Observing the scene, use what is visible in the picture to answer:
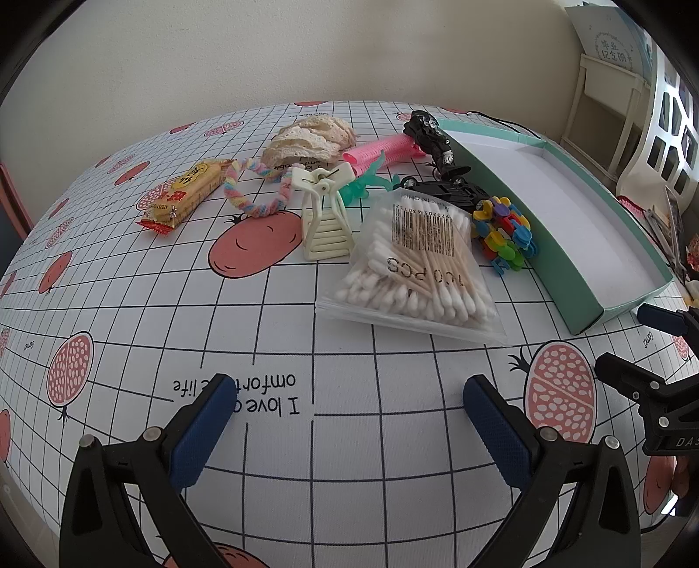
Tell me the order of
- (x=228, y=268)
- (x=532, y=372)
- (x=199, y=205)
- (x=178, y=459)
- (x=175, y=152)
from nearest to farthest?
(x=178, y=459)
(x=532, y=372)
(x=228, y=268)
(x=199, y=205)
(x=175, y=152)

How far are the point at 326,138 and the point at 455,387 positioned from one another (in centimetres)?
23.6

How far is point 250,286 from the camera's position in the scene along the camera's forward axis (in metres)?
0.151

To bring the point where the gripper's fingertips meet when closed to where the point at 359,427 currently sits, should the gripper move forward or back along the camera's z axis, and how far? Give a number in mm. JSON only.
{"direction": "back", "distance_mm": 25}

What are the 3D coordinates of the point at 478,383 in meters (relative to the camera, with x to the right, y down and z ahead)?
(0.054, 0.034, 0.099)

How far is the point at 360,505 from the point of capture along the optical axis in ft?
0.280

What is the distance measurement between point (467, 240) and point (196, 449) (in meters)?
0.164

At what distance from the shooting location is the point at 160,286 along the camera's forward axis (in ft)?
0.500

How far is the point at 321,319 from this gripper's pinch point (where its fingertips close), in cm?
3.0

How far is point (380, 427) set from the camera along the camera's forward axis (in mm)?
106

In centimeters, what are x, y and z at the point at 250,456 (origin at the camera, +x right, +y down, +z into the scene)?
(-4.2, 6.7, 9.7)

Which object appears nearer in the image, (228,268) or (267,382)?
(267,382)

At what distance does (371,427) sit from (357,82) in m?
0.627

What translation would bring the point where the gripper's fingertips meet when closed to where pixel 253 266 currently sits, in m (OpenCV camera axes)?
(-0.059, -0.056, 0.030)

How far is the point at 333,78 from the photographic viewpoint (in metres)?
0.434

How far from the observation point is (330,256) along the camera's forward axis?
162mm

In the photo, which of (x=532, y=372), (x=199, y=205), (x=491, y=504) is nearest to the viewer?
(x=491, y=504)

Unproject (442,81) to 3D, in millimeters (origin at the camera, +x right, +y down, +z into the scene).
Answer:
(209, -490, 424)

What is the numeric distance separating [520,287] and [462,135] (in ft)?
0.854

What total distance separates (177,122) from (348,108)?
453 mm

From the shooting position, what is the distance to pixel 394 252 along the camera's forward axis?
122mm

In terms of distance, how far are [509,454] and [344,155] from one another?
0.770 feet

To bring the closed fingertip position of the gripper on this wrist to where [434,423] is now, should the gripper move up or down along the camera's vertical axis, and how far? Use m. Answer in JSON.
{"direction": "down", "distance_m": 0.019}

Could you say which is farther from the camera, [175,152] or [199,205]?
[175,152]

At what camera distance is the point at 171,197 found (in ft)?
0.578

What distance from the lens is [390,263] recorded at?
0.119m

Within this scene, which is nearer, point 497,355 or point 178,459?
point 178,459
